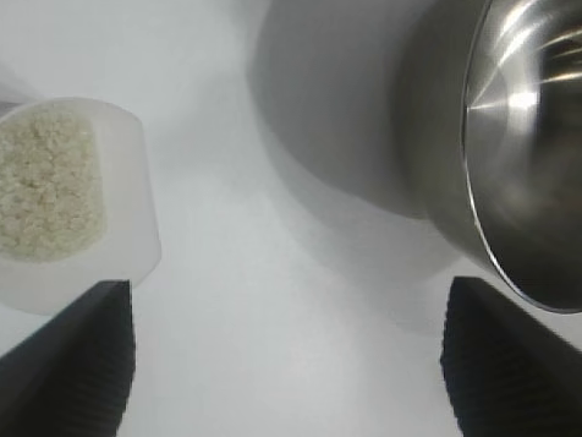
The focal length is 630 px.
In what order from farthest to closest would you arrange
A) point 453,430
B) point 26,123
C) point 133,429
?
point 453,430 > point 133,429 > point 26,123

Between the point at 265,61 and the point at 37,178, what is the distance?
0.402 ft

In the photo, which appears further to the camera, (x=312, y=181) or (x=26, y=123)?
(x=312, y=181)

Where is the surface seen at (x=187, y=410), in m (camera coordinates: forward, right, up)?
(0.333, -0.053, -0.098)

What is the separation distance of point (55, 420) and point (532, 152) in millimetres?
354

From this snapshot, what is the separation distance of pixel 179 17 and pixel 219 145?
0.061m

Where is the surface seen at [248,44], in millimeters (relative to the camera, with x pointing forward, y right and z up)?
(294, -20, 82)

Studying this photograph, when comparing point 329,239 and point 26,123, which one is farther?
point 329,239

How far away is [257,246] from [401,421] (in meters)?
0.177

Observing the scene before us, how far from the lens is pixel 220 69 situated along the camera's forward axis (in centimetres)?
29.0

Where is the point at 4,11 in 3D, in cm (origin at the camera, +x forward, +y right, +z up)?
(23.8, -10.9, 7.9)

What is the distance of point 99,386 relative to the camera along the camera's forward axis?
0.106 metres

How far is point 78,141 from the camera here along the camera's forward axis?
243mm

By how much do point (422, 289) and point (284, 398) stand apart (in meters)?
0.112

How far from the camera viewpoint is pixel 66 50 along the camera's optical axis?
0.825 feet

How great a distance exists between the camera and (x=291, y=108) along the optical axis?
31.8 cm

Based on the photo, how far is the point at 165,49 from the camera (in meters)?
0.274

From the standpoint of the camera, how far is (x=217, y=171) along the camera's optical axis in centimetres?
30.4

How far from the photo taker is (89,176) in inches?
9.72

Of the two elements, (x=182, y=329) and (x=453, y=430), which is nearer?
(x=182, y=329)

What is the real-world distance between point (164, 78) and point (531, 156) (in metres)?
0.233

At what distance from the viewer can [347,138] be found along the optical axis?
0.342 metres

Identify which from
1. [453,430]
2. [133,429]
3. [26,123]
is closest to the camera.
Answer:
[26,123]
